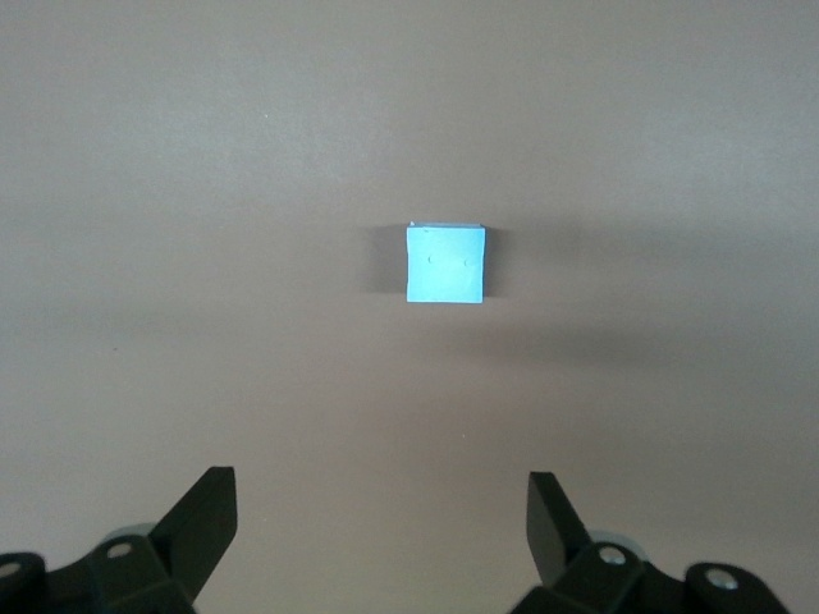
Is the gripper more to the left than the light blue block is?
yes
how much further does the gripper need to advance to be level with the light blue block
23.4 centimeters
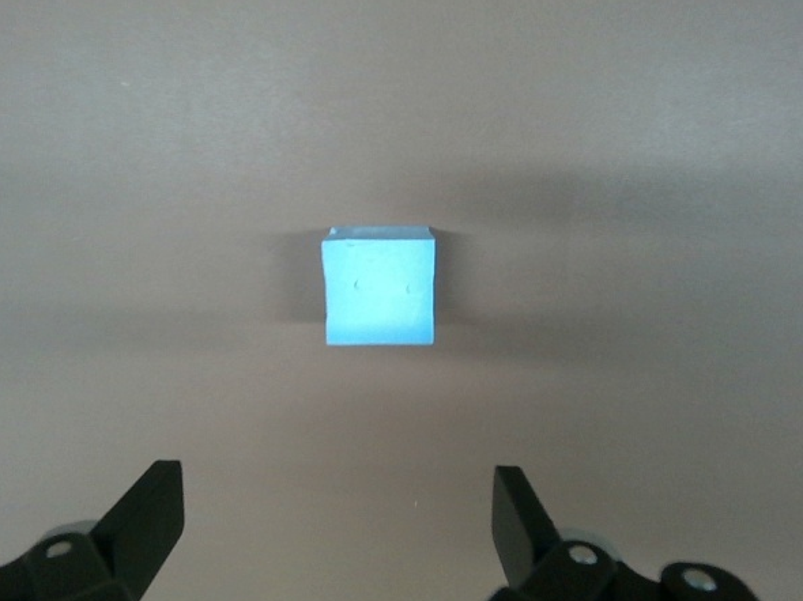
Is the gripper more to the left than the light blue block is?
yes
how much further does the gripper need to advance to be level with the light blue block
12.8 centimeters
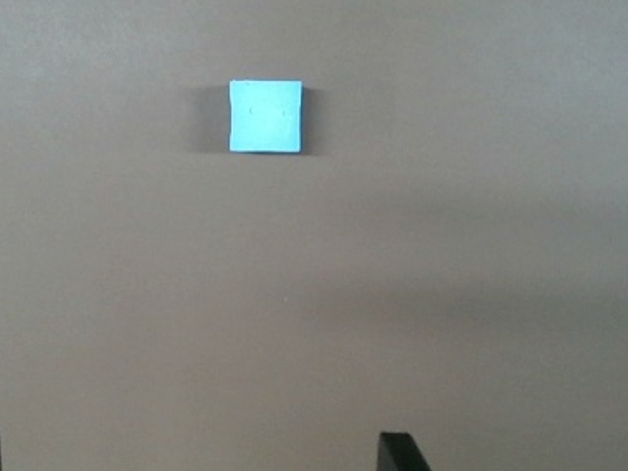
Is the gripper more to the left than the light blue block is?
yes
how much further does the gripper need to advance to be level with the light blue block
39.6 centimeters
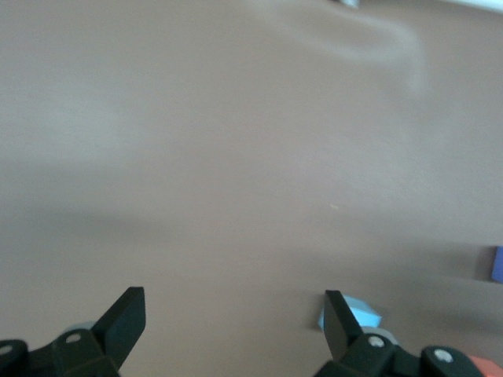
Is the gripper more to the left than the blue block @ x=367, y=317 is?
yes
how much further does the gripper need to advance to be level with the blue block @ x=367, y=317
32.2 centimeters
